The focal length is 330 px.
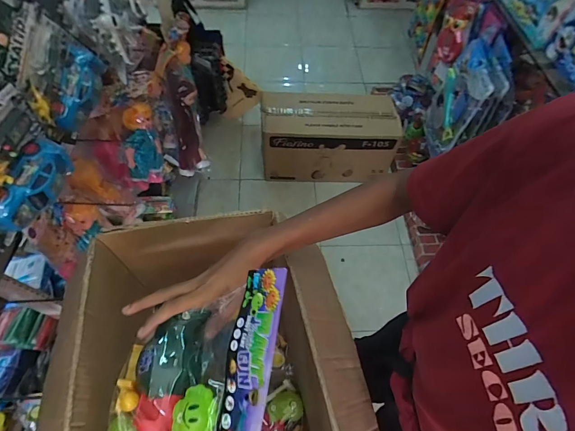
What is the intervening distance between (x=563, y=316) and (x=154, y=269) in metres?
0.613

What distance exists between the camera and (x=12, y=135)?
49.2 centimetres

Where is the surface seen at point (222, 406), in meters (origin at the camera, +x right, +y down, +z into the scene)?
(-0.064, 0.189, 0.329)

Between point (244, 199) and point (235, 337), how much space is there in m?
1.516

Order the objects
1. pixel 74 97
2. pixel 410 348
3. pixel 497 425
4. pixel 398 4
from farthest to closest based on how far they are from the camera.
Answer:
pixel 398 4
pixel 74 97
pixel 410 348
pixel 497 425

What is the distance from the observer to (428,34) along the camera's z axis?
142.5cm

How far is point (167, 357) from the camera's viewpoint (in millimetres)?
373

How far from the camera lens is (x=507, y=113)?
109.7 cm

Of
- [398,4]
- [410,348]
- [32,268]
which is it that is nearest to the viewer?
[410,348]

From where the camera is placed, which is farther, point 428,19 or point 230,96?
point 230,96

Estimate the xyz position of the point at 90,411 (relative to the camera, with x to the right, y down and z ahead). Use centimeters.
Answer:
(-25.5, 25.3, 43.2)

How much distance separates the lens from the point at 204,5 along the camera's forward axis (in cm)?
246.2

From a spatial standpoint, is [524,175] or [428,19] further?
[428,19]

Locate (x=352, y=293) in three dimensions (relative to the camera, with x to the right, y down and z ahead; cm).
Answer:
(30.2, 36.4, 156.0)

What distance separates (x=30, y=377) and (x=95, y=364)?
929 millimetres

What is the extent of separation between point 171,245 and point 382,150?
1.274 meters

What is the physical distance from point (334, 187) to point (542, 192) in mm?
1639

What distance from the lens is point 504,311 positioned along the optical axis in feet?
0.797

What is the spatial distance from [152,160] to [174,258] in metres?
0.697

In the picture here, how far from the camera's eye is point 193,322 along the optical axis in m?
0.393

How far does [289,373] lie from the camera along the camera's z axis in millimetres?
678

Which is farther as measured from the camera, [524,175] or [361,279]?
[361,279]

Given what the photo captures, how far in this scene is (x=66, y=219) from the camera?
83.5cm
